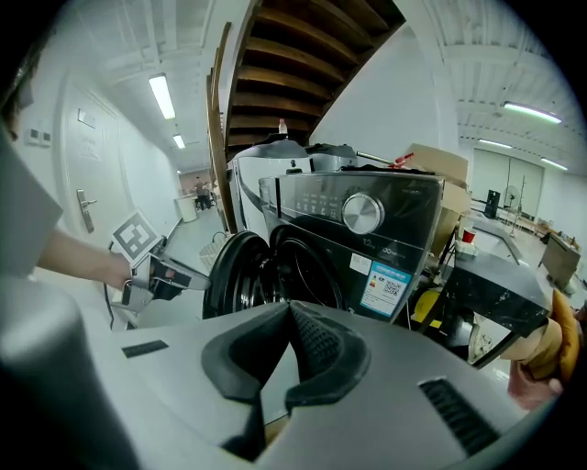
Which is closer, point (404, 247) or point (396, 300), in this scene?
point (404, 247)

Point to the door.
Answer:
(241,274)

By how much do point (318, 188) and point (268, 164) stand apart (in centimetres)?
66.0

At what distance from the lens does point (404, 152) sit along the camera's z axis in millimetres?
1062

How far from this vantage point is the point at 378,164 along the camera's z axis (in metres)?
1.268

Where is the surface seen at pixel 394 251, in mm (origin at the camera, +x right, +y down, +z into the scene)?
(160, 29, 184)

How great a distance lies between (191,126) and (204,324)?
4.379 m

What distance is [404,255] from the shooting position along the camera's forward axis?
0.563 ft

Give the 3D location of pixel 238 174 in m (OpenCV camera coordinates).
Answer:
(-0.392, -0.425, 0.952)

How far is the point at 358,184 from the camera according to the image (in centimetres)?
20.7

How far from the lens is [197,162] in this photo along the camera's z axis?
3651 mm

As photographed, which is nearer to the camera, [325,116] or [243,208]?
[243,208]

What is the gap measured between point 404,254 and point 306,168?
37.99 inches

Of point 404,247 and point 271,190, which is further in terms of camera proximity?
point 271,190

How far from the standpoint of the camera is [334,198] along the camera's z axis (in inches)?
9.99

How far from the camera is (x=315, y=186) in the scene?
0.933ft

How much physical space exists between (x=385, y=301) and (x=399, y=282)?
0.174ft

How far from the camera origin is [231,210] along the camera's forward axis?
5.735 ft
